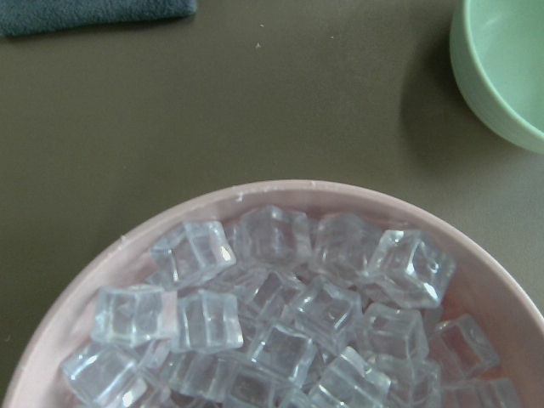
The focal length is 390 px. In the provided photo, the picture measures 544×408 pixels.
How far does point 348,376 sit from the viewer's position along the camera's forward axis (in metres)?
0.177

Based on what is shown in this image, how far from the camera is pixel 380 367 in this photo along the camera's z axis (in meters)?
0.176

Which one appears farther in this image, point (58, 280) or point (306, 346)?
point (58, 280)

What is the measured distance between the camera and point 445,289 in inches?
5.89

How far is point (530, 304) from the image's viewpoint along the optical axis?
0.431 feet

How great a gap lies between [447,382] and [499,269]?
0.061 metres

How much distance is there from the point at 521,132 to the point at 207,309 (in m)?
0.164

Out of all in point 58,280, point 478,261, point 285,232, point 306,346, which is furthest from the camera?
point 58,280

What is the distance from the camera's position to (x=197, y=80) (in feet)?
0.790

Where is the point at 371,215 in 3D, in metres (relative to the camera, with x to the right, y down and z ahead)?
(0.037, 0.005, 0.146)

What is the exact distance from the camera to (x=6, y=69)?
23.8 cm

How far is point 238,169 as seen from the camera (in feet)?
0.778

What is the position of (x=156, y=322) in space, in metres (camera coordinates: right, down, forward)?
(-0.045, 0.046, 0.151)

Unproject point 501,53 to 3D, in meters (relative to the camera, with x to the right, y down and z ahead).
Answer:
(0.139, -0.092, 0.240)

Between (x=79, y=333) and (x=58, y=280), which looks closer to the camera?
(x=79, y=333)

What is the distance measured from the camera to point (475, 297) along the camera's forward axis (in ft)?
0.477

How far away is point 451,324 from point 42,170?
0.765 feet

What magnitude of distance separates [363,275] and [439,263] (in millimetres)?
30

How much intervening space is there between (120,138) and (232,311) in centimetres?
13.3

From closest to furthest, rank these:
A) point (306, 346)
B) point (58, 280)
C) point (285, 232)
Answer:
1. point (285, 232)
2. point (306, 346)
3. point (58, 280)

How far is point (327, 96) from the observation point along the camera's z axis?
0.242m

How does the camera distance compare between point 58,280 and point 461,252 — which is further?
point 58,280

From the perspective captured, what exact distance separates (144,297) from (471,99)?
185 millimetres
